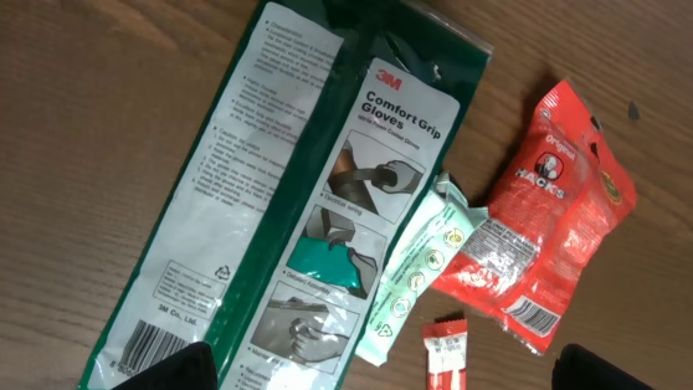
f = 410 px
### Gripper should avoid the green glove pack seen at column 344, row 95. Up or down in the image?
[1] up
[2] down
[2] down

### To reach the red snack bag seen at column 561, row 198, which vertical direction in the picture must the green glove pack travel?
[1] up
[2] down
[2] down

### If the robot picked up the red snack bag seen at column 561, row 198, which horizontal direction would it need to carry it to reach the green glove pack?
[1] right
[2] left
[2] left

